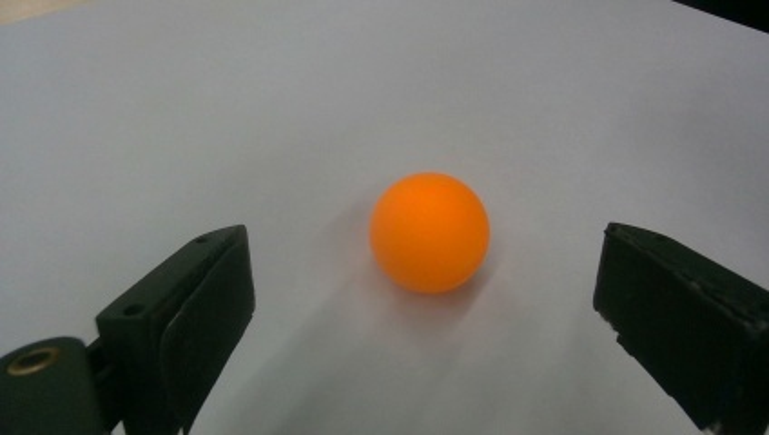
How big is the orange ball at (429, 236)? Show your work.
Real size ~ 3.8 cm
Edge pixels: (429, 173), (429, 292)
Apparent size = 292 - 173 = 119 px
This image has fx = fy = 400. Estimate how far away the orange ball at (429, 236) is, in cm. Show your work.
Distance from the camera = focal length * real size / apparent size = 400 * 3.8 / 119 = 12.8 cm
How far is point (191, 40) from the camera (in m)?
0.222
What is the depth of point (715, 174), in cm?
19.6
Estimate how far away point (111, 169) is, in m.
0.162
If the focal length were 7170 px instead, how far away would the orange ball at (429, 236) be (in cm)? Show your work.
Distance from the camera = focal length * real size / apparent size = 7170 * 3.8 / 119 = 229.0 cm
